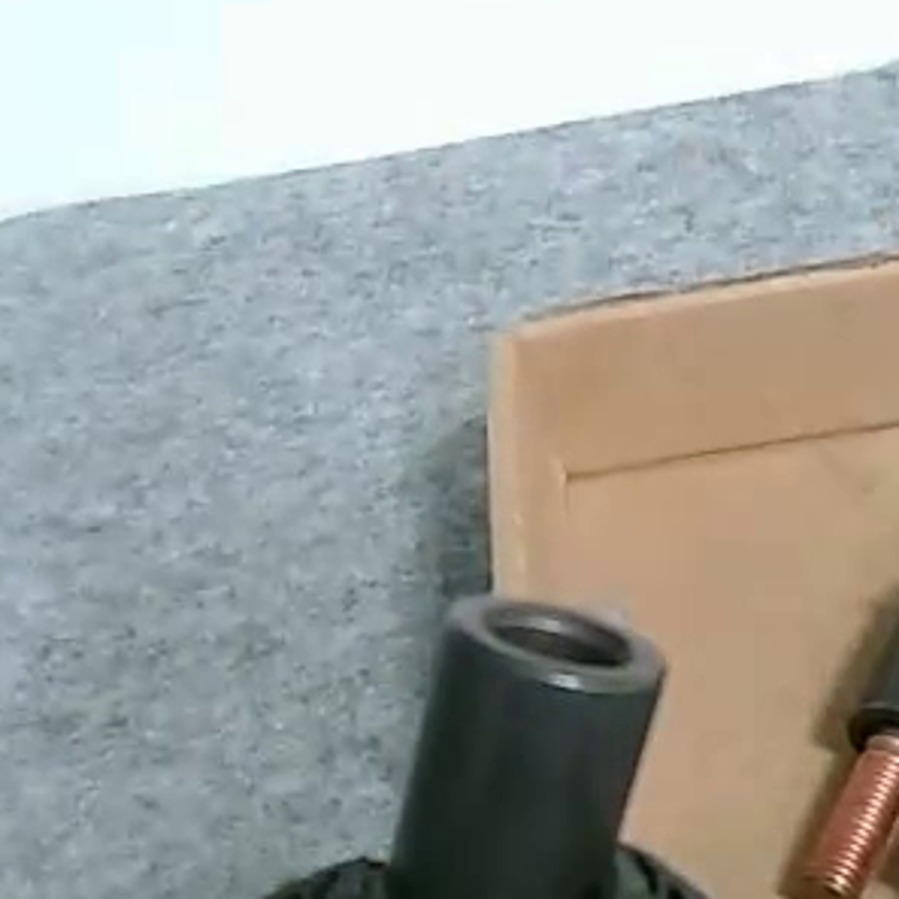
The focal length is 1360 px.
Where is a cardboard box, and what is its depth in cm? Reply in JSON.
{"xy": [876, 331], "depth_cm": 28.6}
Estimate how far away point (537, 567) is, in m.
0.25
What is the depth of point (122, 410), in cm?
35.9
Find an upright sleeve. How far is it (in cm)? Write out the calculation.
Pixel: (519, 818)
Endpoints: (403, 807), (615, 856)
Apparent size = √((615 − 403)² + (856 − 807)²) = 218 px
Actual size ≈ 1.9 cm
Depth = focal length × actual size / apparent size = 1360 × 1.9 / 218 = 11.9 cm
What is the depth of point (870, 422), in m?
0.30
